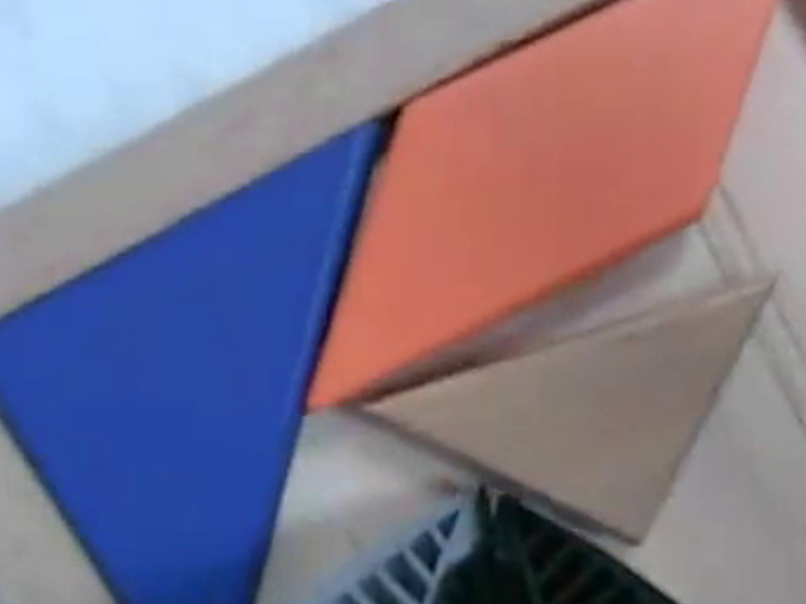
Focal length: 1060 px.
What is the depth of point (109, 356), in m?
0.116
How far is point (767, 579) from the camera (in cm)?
12.8
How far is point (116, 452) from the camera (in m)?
0.116
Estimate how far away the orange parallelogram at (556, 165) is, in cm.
11.8
